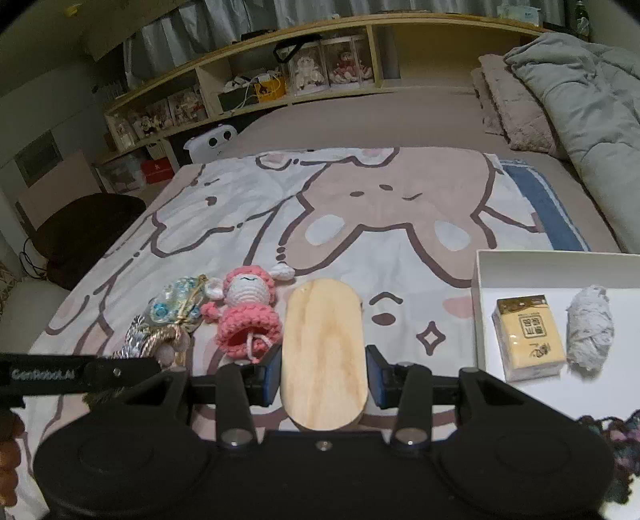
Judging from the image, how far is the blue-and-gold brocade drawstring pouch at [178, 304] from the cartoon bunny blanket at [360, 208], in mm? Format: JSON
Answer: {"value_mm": 280}
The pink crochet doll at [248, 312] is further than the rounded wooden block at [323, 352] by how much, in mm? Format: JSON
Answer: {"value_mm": 121}
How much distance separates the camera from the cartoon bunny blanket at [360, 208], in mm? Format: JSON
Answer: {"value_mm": 426}
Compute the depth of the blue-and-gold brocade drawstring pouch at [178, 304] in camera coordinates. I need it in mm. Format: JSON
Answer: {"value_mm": 311}
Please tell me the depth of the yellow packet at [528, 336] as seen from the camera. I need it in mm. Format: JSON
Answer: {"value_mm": 206}
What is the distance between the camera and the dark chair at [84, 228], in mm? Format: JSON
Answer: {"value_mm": 889}
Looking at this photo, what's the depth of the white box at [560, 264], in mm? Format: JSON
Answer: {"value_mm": 238}
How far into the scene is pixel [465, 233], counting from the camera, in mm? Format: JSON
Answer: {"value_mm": 351}
